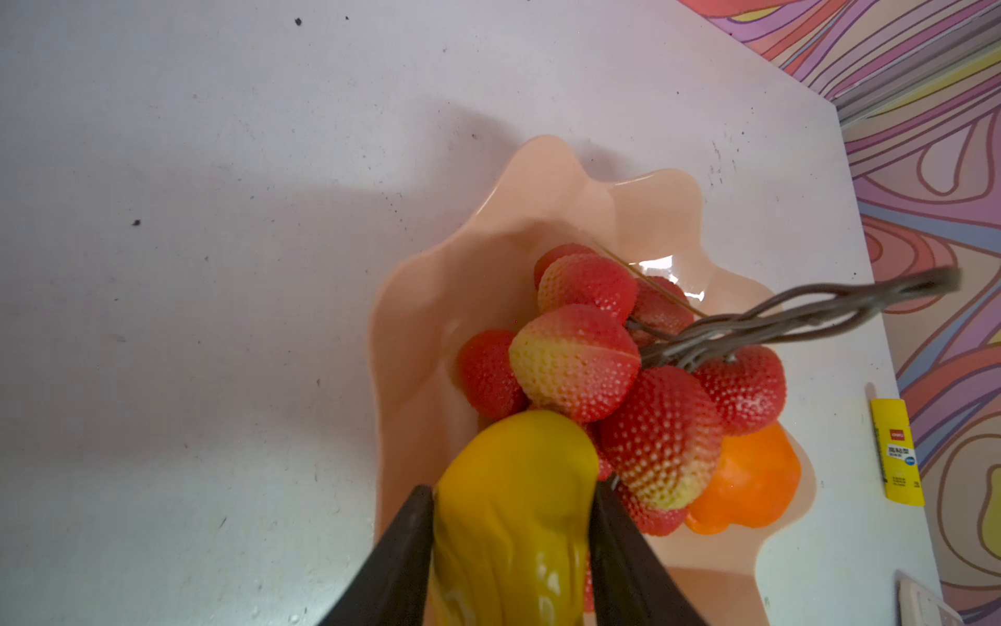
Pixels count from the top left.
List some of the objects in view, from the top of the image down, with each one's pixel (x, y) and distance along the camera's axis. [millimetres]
1. red artificial strawberry bunch: [662, 430], 106 mm
2. yellow box: [900, 469], 360 mm
3. orange plastic fruit: [757, 476], 164 mm

